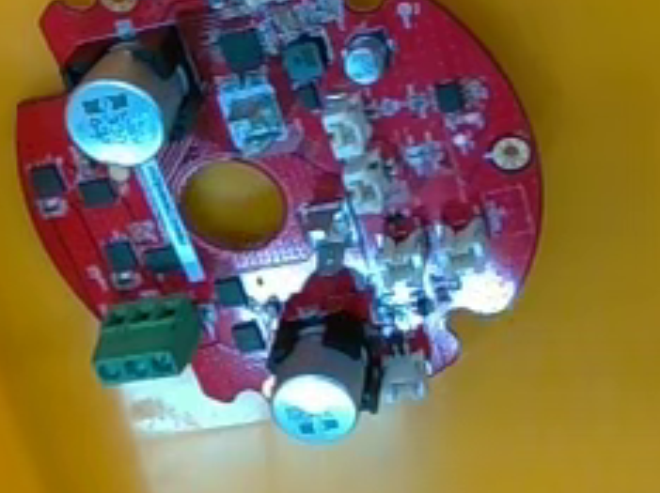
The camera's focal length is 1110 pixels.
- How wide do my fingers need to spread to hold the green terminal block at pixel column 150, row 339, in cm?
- 1.8 cm
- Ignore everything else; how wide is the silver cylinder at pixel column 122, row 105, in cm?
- 1.5 cm
